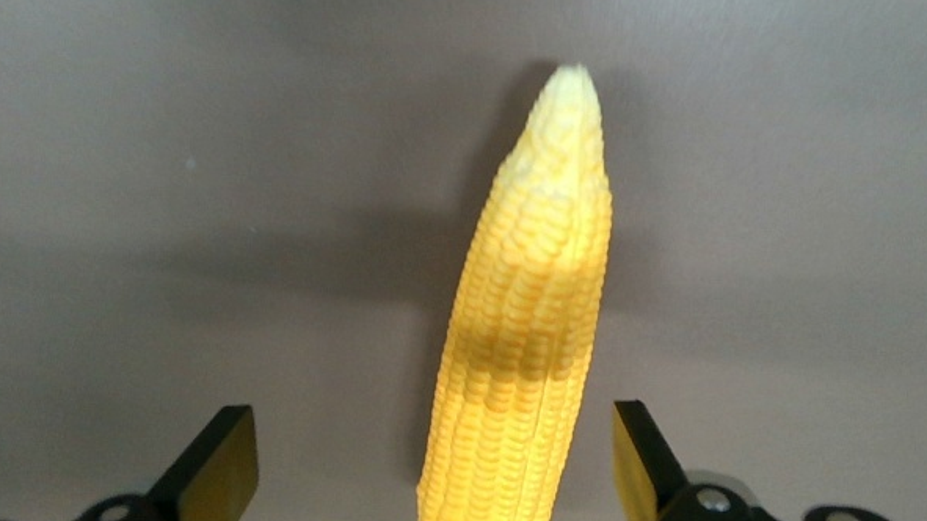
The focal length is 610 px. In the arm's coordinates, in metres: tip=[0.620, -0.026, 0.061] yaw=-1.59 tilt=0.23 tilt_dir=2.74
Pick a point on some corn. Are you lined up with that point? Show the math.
Corn: pixel (519, 344)
Where the gripper would land: (448, 350)
Error right in the picture: about 0.023 m
Error up in the picture: about 0.009 m
Picture right, in the arm's axes = (cos(yaw), sin(yaw)) = (cos(-1.59), sin(-1.59)) = (-0.019, -1.000)
Picture up, in the arm's axes = (-sin(yaw), cos(yaw)) = (1.000, -0.019)
Move = error right * picture right + error up * picture up = 0.023 * (-0.019, -1.000) + 0.009 * (1.000, -0.019) = (0.009, -0.023) m
New position = tip + move = (0.620, -0.026) + (0.009, -0.023) = (0.629, -0.049) m
Distance to move = sqrt(0.009^2 + (-0.023)^2) = 0.025 m
Lined up (within 0.02 m)? 0.025 >= 0.02, so no
